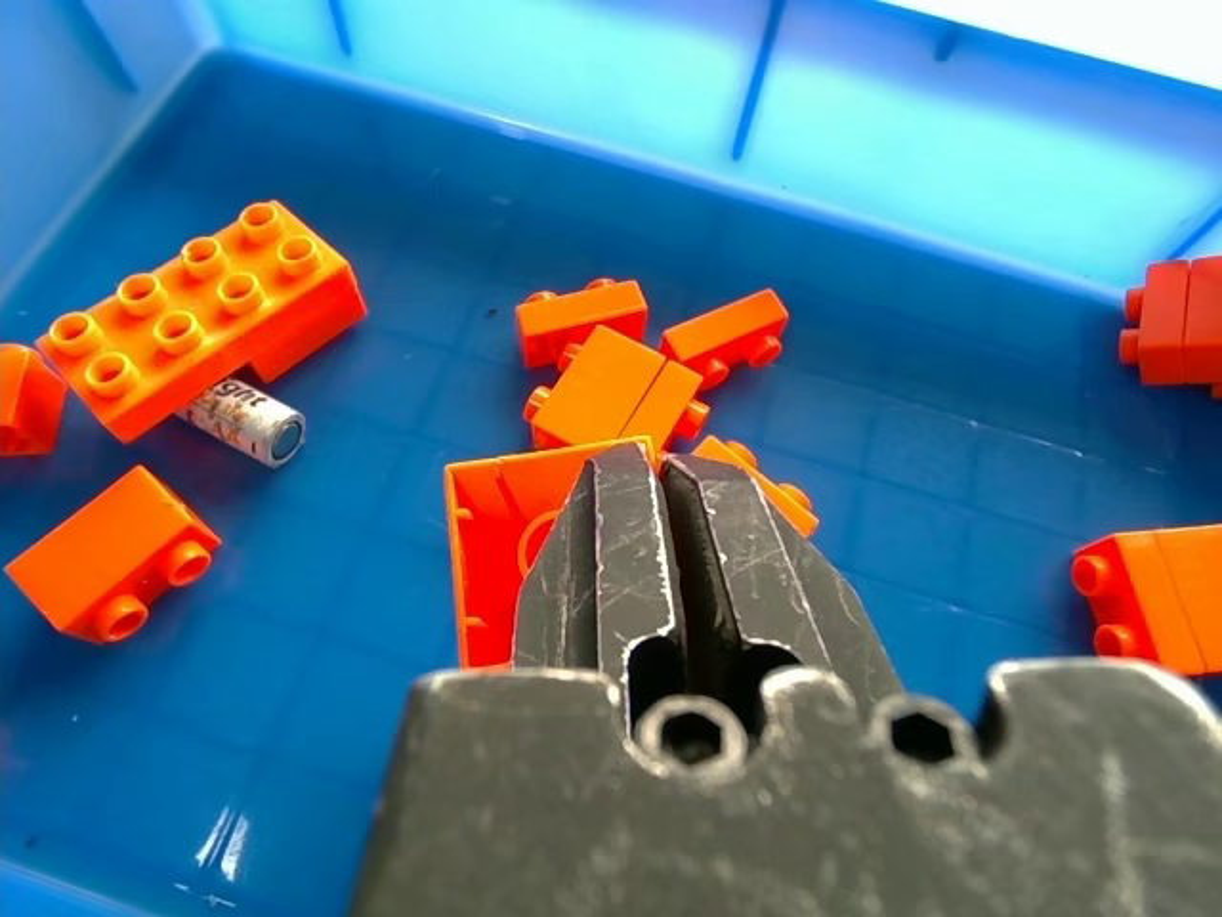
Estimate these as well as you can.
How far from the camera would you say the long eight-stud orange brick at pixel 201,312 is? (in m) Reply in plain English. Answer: Looking through the camera, the long eight-stud orange brick at pixel 201,312 is about 0.164 metres away.
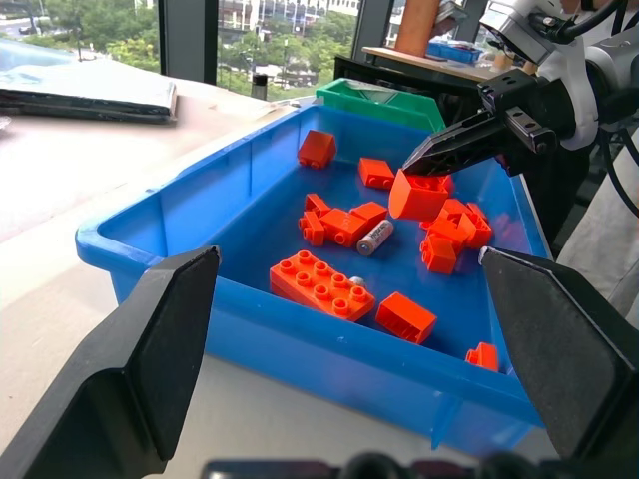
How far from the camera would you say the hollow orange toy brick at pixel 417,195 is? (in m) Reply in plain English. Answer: Looking through the camera, the hollow orange toy brick at pixel 417,195 is about 0.289 metres away.
